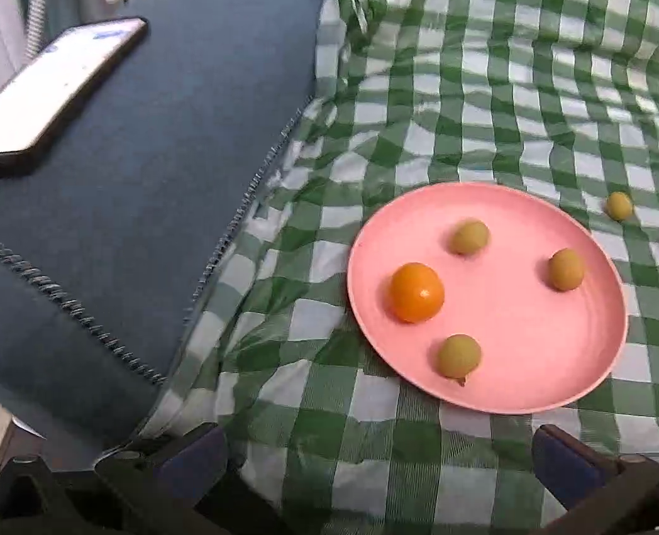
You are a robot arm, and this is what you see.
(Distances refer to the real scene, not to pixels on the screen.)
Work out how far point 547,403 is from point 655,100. ~52.5 centimetres
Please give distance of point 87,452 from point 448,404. ~22.0 centimetres
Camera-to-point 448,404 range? ~26.5 centimetres
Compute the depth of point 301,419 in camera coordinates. ~25.5 centimetres
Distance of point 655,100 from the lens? ~51.3 centimetres
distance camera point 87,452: ~23.3 centimetres
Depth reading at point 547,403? ~25.6 centimetres
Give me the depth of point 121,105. ~24.8 centimetres
